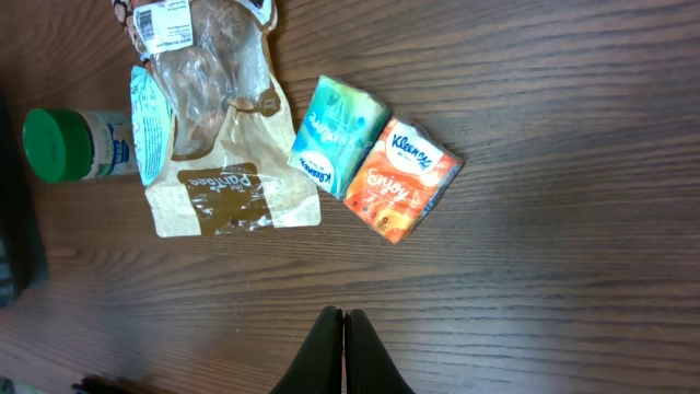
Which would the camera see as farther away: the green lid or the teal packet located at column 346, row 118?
The green lid
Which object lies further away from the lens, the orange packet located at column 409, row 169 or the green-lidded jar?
The green-lidded jar
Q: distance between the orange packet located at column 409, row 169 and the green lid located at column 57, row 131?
About 30.0 cm
